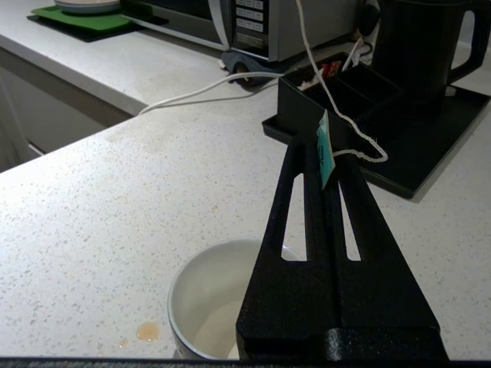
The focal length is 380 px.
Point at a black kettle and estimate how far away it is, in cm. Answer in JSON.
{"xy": [424, 9], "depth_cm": 52.7}
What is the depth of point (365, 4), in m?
0.912
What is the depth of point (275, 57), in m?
0.719
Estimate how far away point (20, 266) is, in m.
0.352
